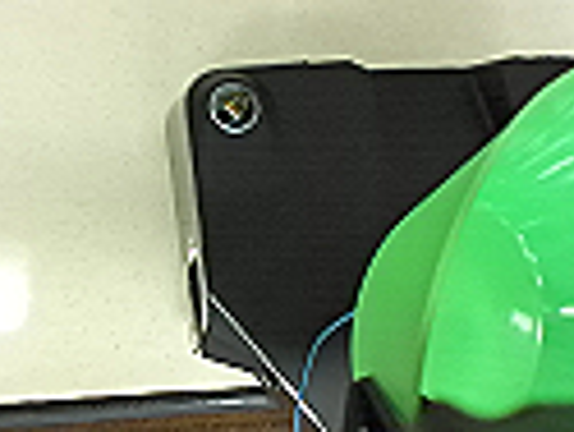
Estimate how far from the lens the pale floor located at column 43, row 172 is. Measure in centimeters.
72.7cm, roughly.
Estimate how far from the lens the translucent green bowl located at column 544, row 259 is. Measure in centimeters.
18.8cm, roughly.
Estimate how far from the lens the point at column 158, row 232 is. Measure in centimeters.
73.8cm, roughly.
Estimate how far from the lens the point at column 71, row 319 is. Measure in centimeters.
70.6cm, roughly.
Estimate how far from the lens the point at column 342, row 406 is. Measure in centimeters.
41.7cm, roughly.
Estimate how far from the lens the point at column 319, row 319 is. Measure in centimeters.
43.4cm, roughly.
